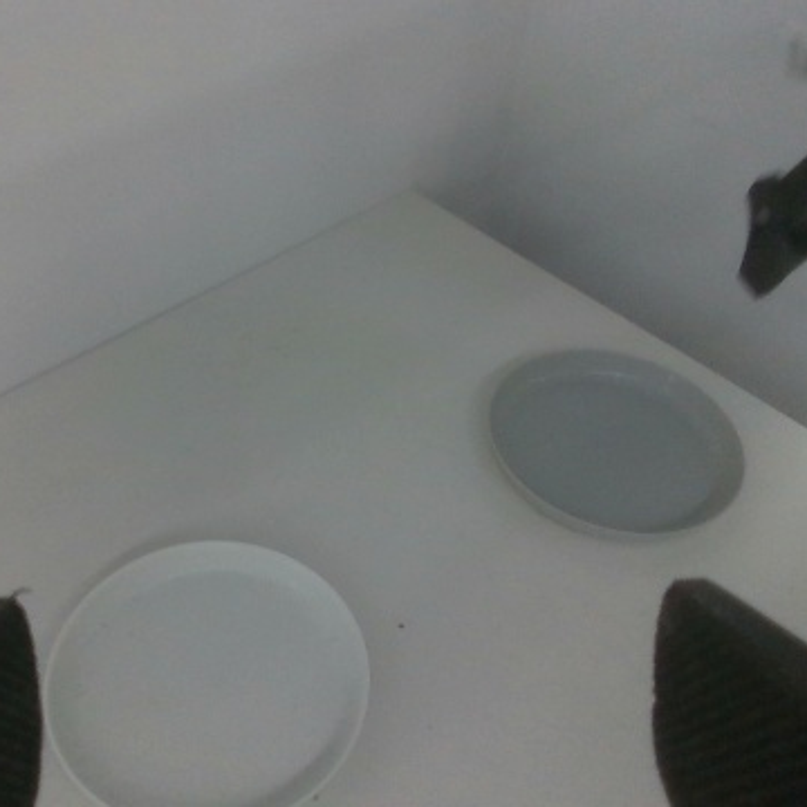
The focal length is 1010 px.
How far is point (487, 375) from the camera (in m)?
0.801
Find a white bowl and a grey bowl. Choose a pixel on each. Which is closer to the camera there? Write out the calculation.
White bowl: pixel (205, 669), depth ≈ 61.5 cm
Grey bowl: pixel (615, 440), depth ≈ 75.4 cm
Depths: 61.5 < 75.4
Closer to the camera: white bowl
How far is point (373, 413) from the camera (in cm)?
77.1
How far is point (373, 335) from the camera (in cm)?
83.2
